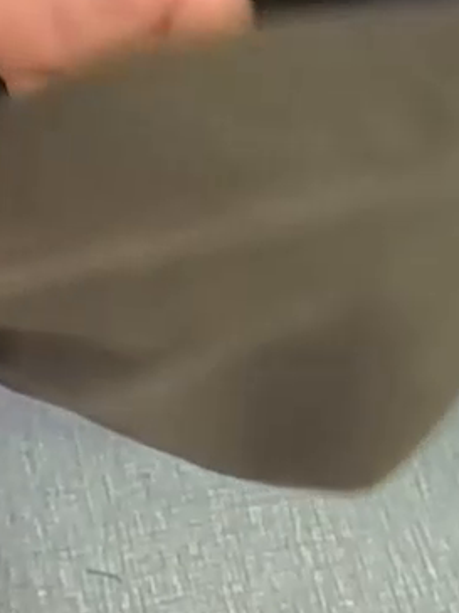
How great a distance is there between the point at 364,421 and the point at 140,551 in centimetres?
16.9

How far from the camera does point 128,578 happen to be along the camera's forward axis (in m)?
0.392

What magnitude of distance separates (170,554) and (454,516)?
0.380 ft

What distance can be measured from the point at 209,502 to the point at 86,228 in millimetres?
238

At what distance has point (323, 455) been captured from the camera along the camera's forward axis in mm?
268

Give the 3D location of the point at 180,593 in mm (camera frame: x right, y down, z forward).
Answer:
(-18, 108, 390)

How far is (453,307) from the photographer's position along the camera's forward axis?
0.808 ft

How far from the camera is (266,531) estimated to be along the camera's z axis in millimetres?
409

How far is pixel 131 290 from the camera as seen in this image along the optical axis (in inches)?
8.00

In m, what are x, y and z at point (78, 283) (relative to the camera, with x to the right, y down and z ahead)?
(-0.029, -0.004, 0.200)

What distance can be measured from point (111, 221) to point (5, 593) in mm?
233

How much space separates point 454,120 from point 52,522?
24.5 centimetres

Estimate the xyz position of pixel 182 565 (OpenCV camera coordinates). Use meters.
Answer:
(-0.018, 0.099, 0.397)

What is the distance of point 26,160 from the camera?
193 millimetres

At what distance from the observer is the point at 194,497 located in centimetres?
41.5

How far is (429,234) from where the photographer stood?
9.04 inches

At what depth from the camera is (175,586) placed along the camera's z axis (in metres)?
0.392
